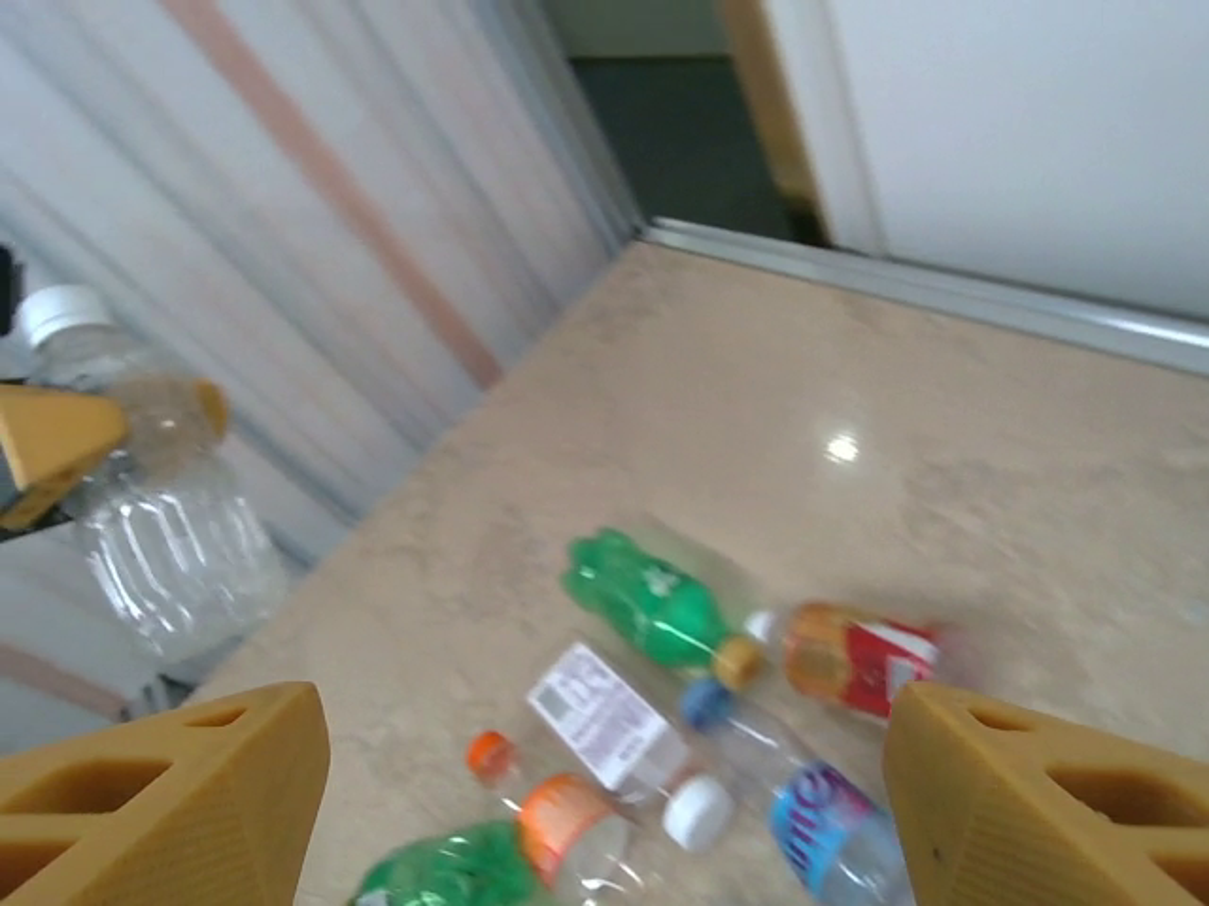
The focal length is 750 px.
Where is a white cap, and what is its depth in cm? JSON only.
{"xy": [699, 810], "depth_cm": 41.0}
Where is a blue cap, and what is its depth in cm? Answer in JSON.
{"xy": [707, 703], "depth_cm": 45.4}
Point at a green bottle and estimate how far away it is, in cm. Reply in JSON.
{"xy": [652, 603], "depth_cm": 48.4}
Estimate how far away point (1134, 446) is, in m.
0.464
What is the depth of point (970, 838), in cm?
7.4
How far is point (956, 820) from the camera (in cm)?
7.7
